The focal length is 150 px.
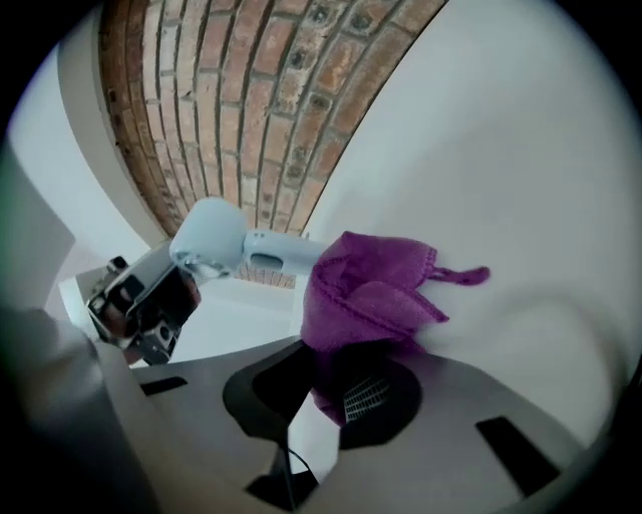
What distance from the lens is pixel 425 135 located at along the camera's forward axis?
0.100 metres

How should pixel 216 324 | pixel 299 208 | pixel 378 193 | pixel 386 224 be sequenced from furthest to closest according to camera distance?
1. pixel 216 324
2. pixel 299 208
3. pixel 378 193
4. pixel 386 224

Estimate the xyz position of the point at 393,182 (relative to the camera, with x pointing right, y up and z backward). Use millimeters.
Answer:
(70, 79, -138)

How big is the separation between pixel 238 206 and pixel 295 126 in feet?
1.077

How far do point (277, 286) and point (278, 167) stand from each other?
3.538 ft

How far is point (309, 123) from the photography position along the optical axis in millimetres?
250

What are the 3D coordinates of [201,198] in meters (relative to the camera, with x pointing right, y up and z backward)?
(-0.430, 0.213, -0.420)

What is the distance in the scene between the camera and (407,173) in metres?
0.120

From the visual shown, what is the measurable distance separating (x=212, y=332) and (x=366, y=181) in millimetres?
1411

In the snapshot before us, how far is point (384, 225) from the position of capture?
0.140 meters

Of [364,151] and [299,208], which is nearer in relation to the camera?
[364,151]

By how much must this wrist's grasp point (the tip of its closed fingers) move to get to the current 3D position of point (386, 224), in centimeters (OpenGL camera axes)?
(6.6, 8.7, -3.1)

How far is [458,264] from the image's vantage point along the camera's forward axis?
0.230 feet

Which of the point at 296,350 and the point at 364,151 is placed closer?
the point at 296,350

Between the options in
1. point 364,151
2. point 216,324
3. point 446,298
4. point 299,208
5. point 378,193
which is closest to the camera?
point 446,298

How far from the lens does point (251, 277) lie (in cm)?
110.6

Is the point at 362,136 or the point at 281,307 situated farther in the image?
the point at 281,307

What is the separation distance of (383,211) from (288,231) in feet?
1.601

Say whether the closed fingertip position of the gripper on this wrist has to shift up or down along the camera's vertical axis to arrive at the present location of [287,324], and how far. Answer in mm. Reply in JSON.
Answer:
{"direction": "down", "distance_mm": 502}

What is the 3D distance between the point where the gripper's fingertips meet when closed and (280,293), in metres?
1.252

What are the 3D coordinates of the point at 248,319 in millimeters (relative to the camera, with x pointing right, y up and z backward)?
(-625, -490, -1113)

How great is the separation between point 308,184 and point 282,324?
1155 mm

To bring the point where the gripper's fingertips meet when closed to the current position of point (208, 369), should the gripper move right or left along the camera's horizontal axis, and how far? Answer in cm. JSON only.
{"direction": "left", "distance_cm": 4.2}

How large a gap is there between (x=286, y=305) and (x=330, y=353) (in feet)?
4.183

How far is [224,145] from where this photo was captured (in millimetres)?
276

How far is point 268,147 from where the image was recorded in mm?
294

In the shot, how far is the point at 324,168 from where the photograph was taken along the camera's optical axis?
1.130 ft
